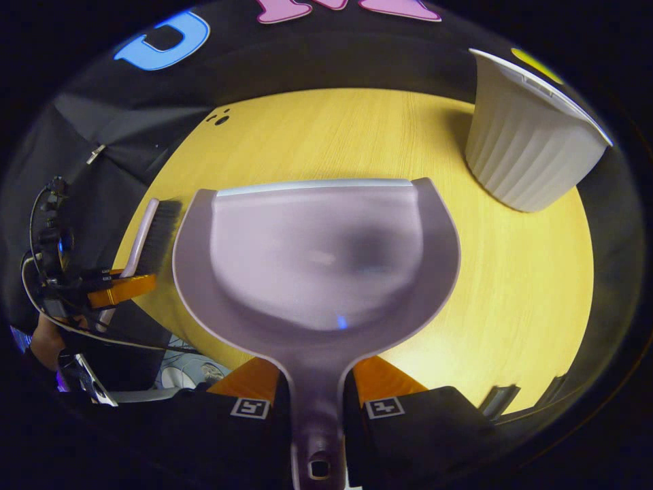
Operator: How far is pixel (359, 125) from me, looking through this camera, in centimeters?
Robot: Approximately 37.5 centimeters
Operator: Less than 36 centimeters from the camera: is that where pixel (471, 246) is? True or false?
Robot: True
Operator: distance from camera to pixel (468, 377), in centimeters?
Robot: Approximately 18.1 centimeters
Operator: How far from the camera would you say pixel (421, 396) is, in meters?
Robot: Approximately 0.062 meters
